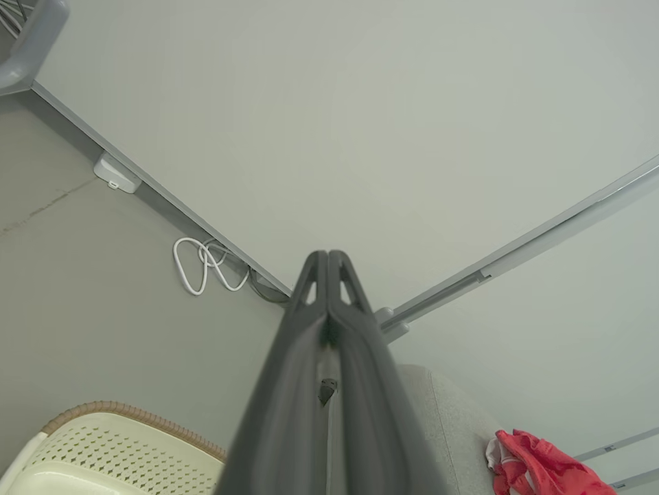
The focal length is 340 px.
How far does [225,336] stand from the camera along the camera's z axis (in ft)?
2.446

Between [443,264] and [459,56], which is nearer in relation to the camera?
[459,56]

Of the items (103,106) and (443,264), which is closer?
(103,106)

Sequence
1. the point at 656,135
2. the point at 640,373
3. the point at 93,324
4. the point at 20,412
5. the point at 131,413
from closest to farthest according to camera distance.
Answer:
the point at 131,413, the point at 20,412, the point at 93,324, the point at 656,135, the point at 640,373

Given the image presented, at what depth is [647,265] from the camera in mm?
794

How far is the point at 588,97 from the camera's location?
1.959 feet

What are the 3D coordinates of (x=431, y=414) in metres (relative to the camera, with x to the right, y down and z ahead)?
(0.173, 0.281, 0.562)

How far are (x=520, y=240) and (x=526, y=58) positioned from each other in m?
0.400

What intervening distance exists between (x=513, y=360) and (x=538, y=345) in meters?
0.089

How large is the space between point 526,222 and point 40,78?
1054 mm

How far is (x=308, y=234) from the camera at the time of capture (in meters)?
0.797

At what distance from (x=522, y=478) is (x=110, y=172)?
3.071ft

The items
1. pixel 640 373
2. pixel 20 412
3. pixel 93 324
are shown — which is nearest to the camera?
pixel 20 412

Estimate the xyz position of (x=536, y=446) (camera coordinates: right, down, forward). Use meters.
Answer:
(0.324, 0.311, 0.510)

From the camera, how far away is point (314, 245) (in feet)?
2.655

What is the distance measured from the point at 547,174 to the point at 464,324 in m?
0.459

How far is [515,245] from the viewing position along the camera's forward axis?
790 millimetres

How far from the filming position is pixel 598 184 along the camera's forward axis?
0.694 meters

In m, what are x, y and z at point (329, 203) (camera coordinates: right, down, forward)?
(0.003, -0.098, 0.748)

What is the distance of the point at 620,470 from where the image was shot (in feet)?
3.872

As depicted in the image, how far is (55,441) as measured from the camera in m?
0.362

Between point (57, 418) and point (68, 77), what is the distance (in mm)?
617

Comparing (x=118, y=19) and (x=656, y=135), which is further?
(x=656, y=135)
